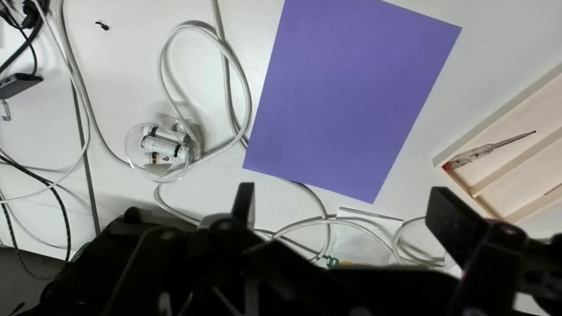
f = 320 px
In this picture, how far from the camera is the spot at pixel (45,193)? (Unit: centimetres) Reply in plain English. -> The spot at pixel (45,193) appears at a camera distance of 74.7 cm.
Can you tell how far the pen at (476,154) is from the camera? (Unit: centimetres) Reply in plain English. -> The z-distance from the camera to the pen at (476,154) is 53.6 cm.
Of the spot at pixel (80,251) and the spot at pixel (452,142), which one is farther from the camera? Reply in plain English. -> Comparing the spot at pixel (80,251) and the spot at pixel (452,142), the more distant object is the spot at pixel (80,251).
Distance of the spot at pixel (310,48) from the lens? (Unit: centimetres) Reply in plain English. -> Relative to the camera, the spot at pixel (310,48) sits at a depth of 51.2 cm.
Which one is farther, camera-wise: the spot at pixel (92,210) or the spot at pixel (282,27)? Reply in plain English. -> Measured from the camera, the farther of the spot at pixel (92,210) and the spot at pixel (282,27) is the spot at pixel (92,210).
